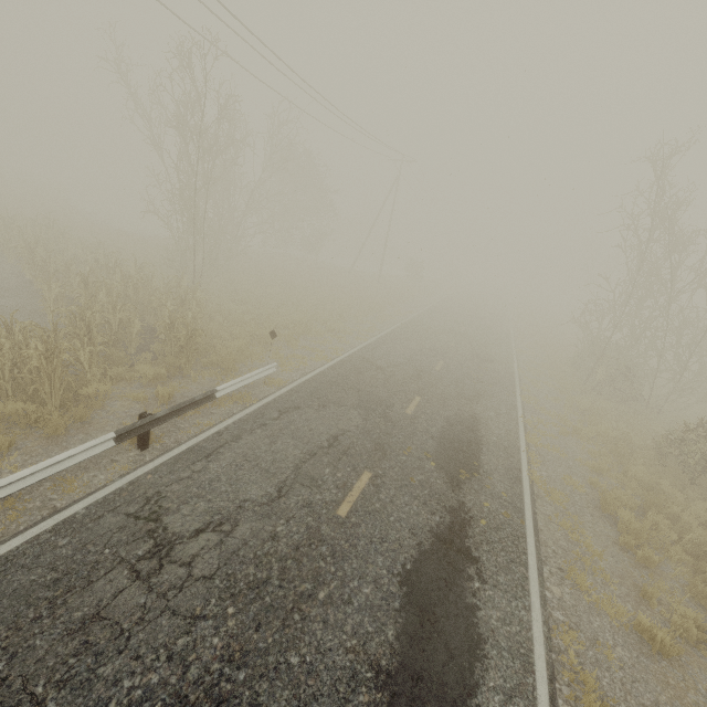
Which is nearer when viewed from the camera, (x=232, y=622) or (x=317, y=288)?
(x=232, y=622)

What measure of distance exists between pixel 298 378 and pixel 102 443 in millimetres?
6441

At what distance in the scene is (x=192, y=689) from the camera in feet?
12.8

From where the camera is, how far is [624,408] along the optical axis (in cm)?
1723

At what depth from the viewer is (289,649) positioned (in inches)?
176

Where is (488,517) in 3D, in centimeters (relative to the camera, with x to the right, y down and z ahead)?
(296, 359, 774)

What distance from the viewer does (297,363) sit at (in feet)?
44.1

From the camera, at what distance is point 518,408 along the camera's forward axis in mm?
14234

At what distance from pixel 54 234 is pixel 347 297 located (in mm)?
16744

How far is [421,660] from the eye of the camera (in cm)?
477

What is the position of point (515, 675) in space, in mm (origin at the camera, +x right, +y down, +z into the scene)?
(2257, 4491, 4930)

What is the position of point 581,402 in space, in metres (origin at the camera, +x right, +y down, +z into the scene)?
(10.29, 2.22, 15.95)

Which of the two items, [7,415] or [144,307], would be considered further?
[144,307]

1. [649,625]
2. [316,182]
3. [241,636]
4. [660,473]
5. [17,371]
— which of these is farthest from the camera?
[316,182]

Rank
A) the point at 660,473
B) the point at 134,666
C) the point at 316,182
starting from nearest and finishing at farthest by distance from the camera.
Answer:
the point at 134,666 < the point at 660,473 < the point at 316,182

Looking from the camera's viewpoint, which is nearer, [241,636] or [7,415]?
[241,636]

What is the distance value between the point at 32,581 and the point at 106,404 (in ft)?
15.4

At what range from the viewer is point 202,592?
4.86 metres

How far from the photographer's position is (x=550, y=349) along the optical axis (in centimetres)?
2661

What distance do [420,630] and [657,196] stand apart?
758 inches
